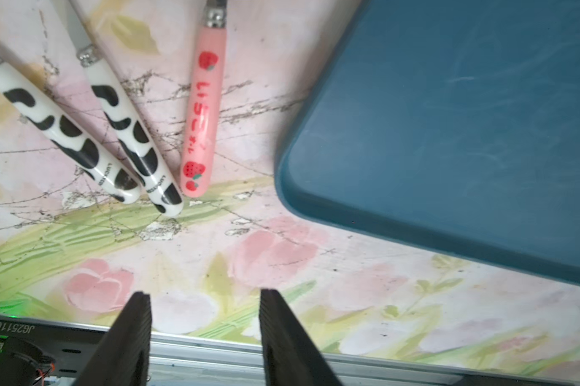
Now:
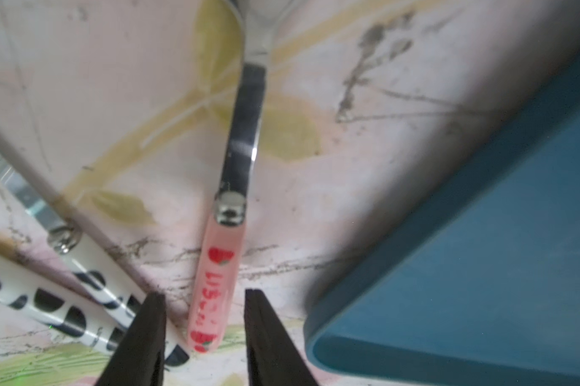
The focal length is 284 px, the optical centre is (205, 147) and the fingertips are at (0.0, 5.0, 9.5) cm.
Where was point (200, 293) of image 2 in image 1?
[192, 110]
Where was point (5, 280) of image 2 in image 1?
[38, 100]
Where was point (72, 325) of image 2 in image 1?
[86, 158]
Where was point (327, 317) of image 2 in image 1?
[289, 142]
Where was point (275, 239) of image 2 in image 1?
[249, 74]
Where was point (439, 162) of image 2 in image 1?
out of view
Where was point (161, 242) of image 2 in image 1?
[162, 76]
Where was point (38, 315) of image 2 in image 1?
[60, 138]
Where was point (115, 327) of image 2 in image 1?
[121, 168]
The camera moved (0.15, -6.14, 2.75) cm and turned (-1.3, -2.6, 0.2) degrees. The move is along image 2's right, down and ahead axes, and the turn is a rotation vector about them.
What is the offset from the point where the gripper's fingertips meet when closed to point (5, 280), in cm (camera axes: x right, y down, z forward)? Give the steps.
Same point in image 1: (38, 100)
Lens distortion: small
Without the rotation = (38, 100) rotated by (1.3, 2.6, -0.2) degrees = (54, 95)
Shift in y = 95 − 280 = -185 px
Pixels from centre = 95 − 147 = -52 px
Depth = (focal length × move down − pixels from centre × move ahead) / shift = (284 × (-6.14) − (-52) × 2.75) / (-185) = (-1743.76 − (-143)) / (-185) = -1600.76 / (-185) = 8.7 cm
Right of the camera ≈ -6.1 cm
Down from the camera ≈ 3.8 cm
Offset = (right, down, depth) − fingertips = (-6.1, 3.8, 8.7) − (0.0, 5.0, 9.5) = (-6.1, -1.2, -0.8) cm
Between the fingers? no
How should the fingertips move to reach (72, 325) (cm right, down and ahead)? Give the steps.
Same point in image 1: (86, 158)
Lens distortion: small
Without the rotation = (86, 158) rotated by (1.3, 2.6, -0.2) degrees = (101, 152)
Shift in y = 152 − 325 = -173 px
Pixels from centre = 152 − 147 = 5 px
Depth = (focal length × move down − pixels from centre × move ahead) / shift = (284 × (-6.14) − 5 × 2.75) / (-173) = (-1743.76 − 13.75) / (-173) = -1757.51 / (-173) = 10.2 cm
Right of the camera ≈ -4.7 cm
Down from the camera ≈ 6.0 cm
Offset = (right, down, depth) − fingertips = (-4.7, 6.0, 10.2) − (0.0, 5.0, 9.5) = (-4.7, 1.0, 0.7) cm
Between the fingers? maybe
